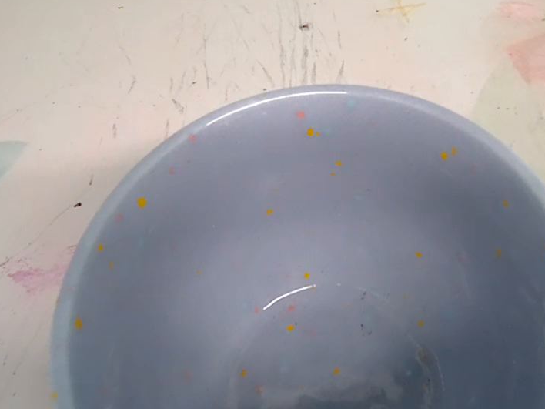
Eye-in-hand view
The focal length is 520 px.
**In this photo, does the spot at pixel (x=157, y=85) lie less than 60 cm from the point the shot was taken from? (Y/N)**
Y

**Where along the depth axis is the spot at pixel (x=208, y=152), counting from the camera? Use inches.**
5.8 in

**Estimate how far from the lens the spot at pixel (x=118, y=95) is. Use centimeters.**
28.8 cm

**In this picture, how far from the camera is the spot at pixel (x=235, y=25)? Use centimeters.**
31.3 cm

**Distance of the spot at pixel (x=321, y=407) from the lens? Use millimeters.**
163 mm

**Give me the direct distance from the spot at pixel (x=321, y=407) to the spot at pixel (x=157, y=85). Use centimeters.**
19.0 cm

